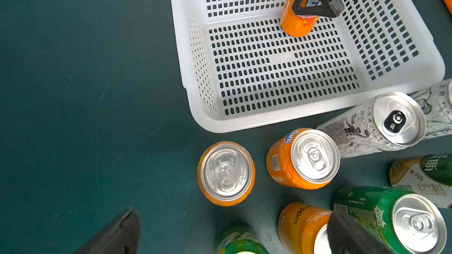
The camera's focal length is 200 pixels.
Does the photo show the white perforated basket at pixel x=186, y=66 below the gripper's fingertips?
no
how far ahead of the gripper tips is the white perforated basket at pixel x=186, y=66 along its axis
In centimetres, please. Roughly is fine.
approx. 19 centimetres
